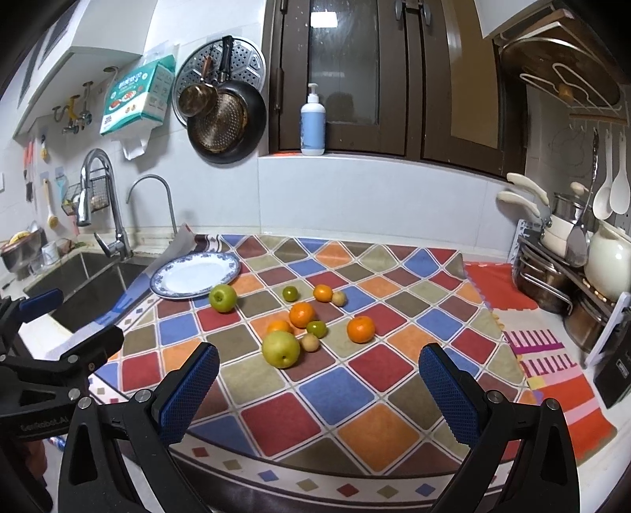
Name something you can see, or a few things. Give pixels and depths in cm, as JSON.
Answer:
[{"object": "large yellow-green pear", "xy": [281, 349], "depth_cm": 28.4}, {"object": "blue-rimmed plate", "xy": [166, 284], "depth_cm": 46.1}, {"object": "pale little fruit", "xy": [338, 299], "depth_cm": 41.3}, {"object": "small green citrus", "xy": [316, 328], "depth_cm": 34.0}, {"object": "pump bottle", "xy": [312, 124], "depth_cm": 49.3}, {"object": "small green fruit", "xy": [290, 293], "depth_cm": 42.6}]

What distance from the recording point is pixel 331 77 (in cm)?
48.6

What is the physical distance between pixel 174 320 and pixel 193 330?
0.051m

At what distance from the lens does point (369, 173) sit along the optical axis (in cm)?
52.8

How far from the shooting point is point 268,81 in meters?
0.455

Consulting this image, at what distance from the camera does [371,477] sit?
0.546 ft

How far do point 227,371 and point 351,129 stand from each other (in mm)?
592

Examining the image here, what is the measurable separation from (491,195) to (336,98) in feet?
1.564

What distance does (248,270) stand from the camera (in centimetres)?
53.6

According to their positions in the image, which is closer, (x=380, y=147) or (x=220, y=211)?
(x=380, y=147)

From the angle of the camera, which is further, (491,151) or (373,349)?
(491,151)

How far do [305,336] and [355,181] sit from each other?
384 millimetres

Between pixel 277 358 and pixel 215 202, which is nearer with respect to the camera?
pixel 277 358

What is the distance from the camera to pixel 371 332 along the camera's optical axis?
0.332 m

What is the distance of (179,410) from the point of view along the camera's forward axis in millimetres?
67

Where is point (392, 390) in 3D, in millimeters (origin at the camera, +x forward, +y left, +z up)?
(266, -92, -147)

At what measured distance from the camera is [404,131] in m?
0.521

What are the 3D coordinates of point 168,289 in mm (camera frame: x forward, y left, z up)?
(441, 315, -38)
